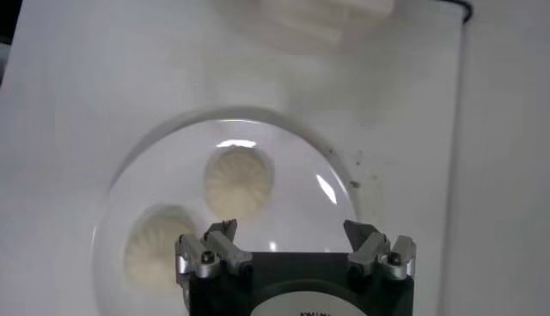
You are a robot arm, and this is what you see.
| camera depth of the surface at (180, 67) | 14 in |
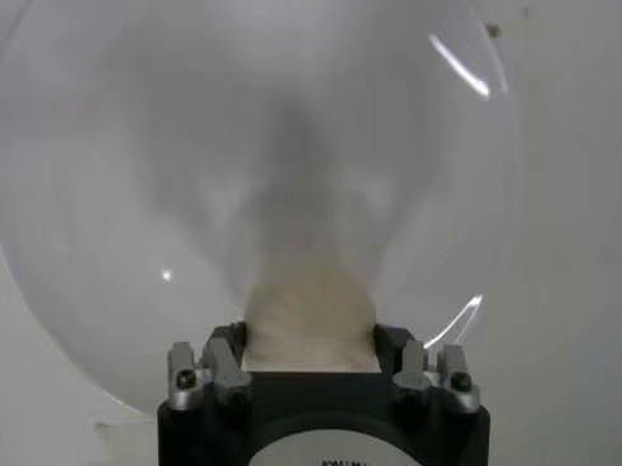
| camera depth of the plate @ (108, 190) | 9 in |
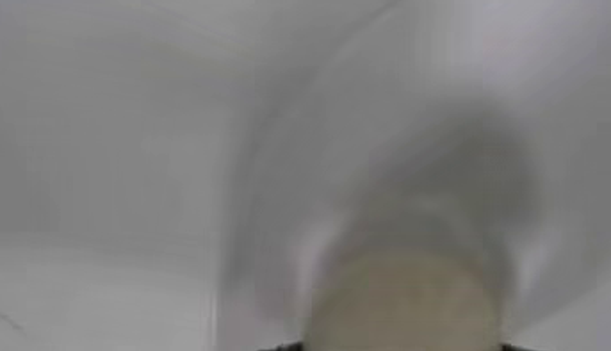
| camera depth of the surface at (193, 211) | 10 in |
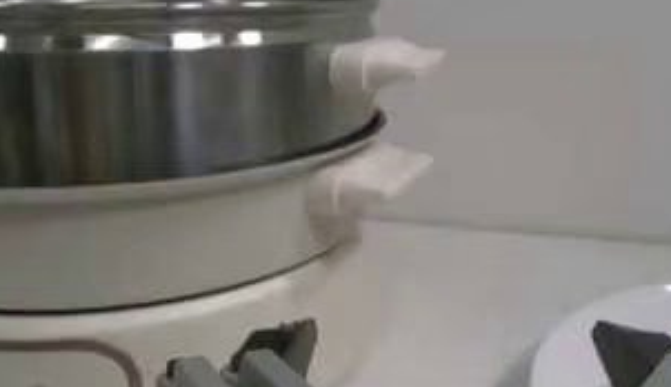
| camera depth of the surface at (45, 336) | 13 in |
